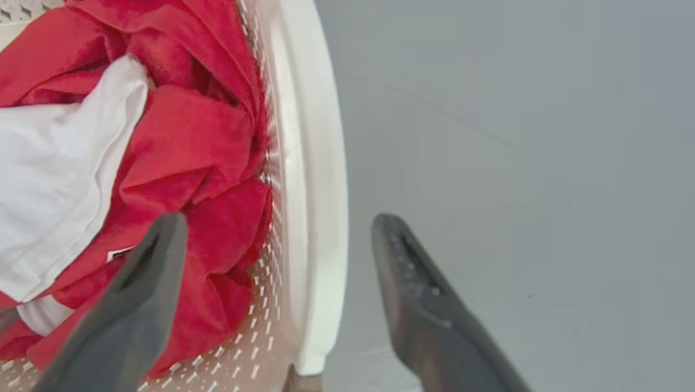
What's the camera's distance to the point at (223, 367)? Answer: 8.8in
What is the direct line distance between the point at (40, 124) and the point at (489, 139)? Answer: 10.2in
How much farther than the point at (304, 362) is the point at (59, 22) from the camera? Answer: 3.2in
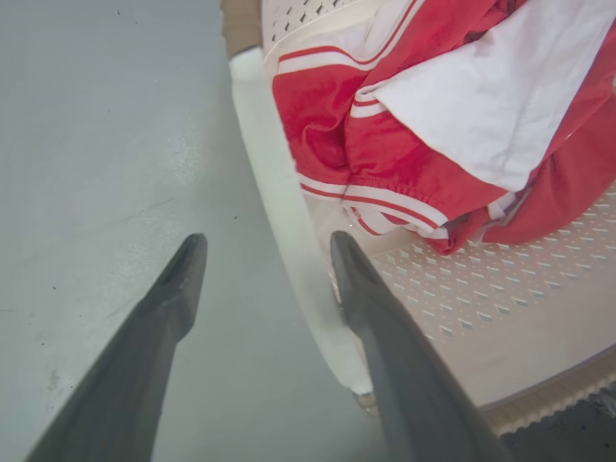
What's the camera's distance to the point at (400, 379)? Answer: 2.6in
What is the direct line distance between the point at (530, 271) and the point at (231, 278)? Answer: 9.0in
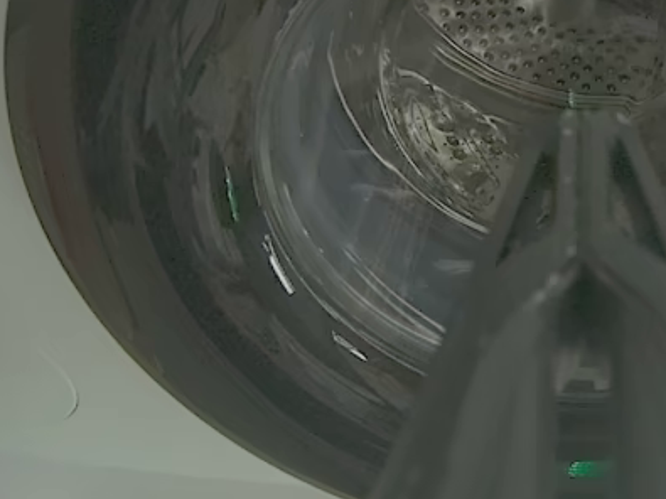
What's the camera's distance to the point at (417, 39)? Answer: 16.4in
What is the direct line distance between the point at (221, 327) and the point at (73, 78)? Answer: 6.2in
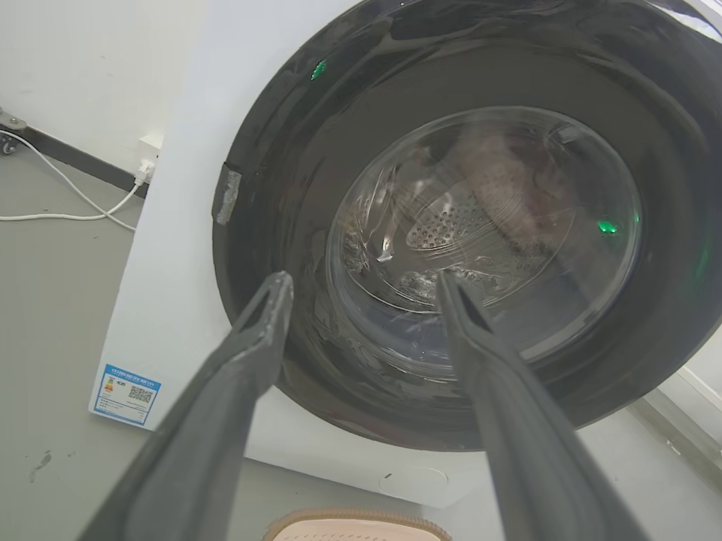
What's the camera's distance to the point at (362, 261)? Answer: 16.2in
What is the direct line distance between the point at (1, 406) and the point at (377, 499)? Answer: 23.1in
